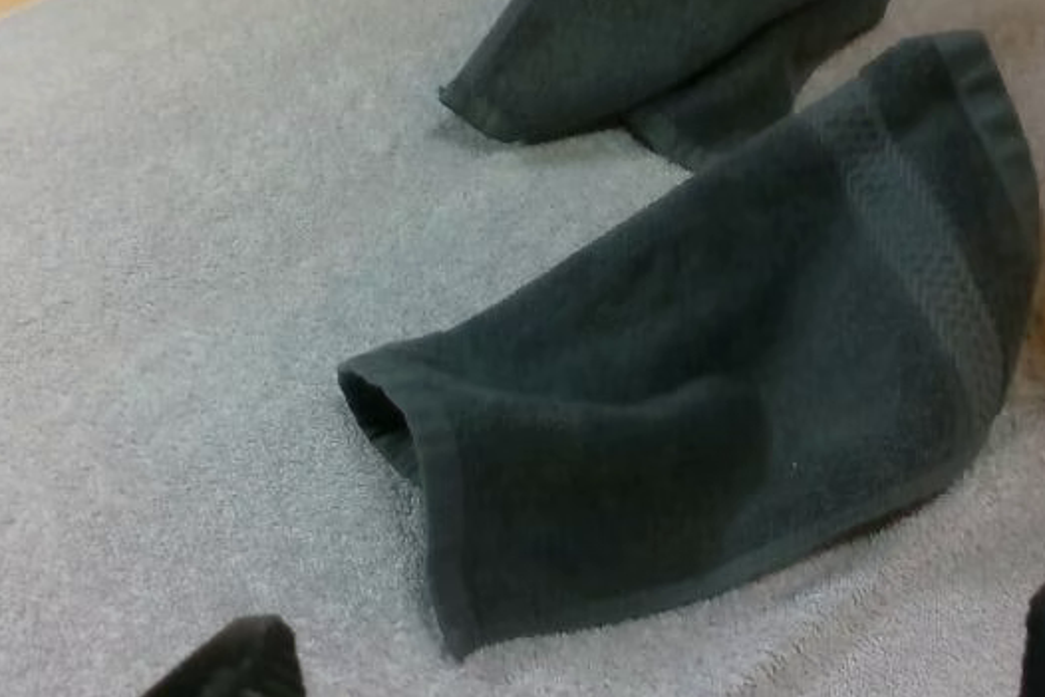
### Give an estimate of the overall length of the towel at (769, 366).
Approx. 9.8 inches

### Is the towel at (769, 366) more than 12 inches in width? Write 1 for yes and 0 for no.
0

### From the camera, how far is the towel at (769, 366)?
Approx. 18.0 inches

